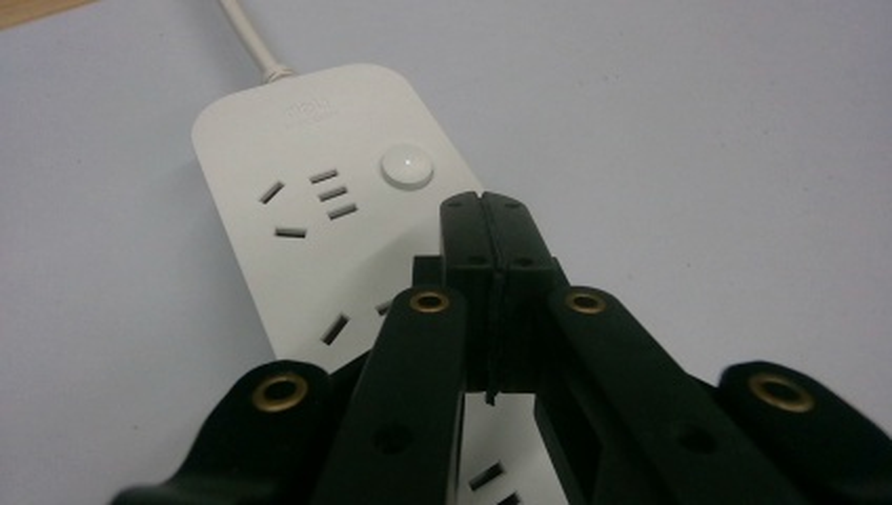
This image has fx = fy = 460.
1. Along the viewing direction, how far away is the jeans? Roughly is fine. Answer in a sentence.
I can't tell, because I don't see any jeans.
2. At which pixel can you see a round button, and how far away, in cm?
(407, 167), 13 centimetres
